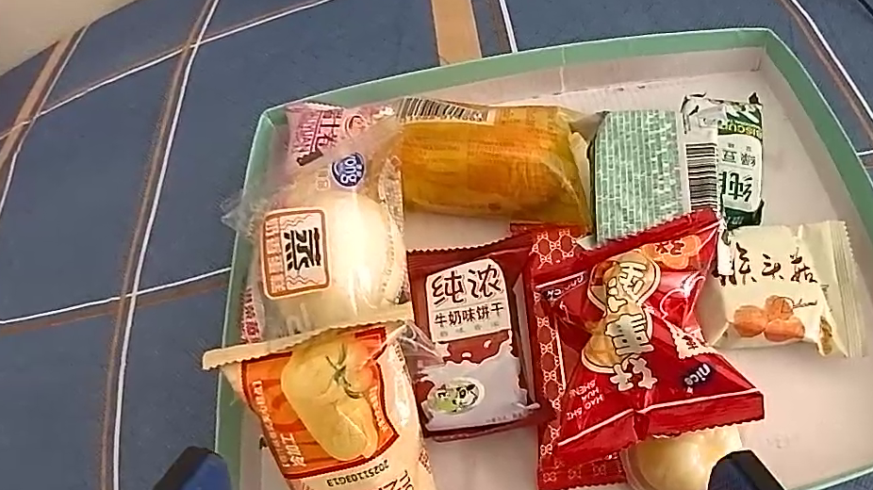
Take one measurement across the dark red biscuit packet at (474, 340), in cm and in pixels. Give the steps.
True size ≈ 7.5 cm
Endpoints: (468, 246), (481, 433)
Size in pixels = √((481 − 468)² + (433 − 246)²) = 187 px
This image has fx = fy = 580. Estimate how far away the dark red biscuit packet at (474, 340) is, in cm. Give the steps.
Depth = focal length × true size / size in pixels = 580 × 7.5 / 187 = 23.3 cm
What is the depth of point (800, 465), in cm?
18.9
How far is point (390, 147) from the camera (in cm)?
22.1
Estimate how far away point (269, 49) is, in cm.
37.1
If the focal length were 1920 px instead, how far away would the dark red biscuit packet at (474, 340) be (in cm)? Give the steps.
Depth = focal length × true size / size in pixels = 1920 × 7.5 / 187 = 77.0 cm
